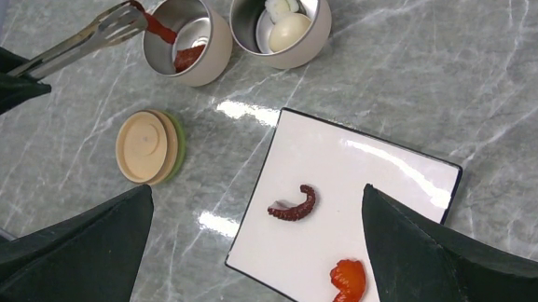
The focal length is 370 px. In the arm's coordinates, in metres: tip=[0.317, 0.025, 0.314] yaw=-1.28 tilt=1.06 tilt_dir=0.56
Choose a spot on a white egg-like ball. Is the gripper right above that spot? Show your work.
White egg-like ball: at (287, 33)
Going straight down, the gripper lands at: (379, 195)
Offset right in the image ≈ -0.094 m
Offset up in the image ≈ 0.195 m
Image right, in the arm's axes = (cos(yaw), sin(yaw)) = (cos(-1.28), sin(-1.28)) = (0.287, -0.958)
Image up, in the arm's axes = (-sin(yaw), cos(yaw)) = (0.958, 0.287)
Move = offset right × image right + offset up × image up = -0.094 × (0.287, -0.958) + 0.195 × (0.958, 0.287) = (0.160, 0.146) m
New position = tip + move = (0.317, 0.025) + (0.160, 0.146) = (0.477, 0.171) m
Distance to move = √(0.160² + 0.146²) = 0.217 m
Lined up (within 0.02 m)? 0.217 ≥ 0.02, so no
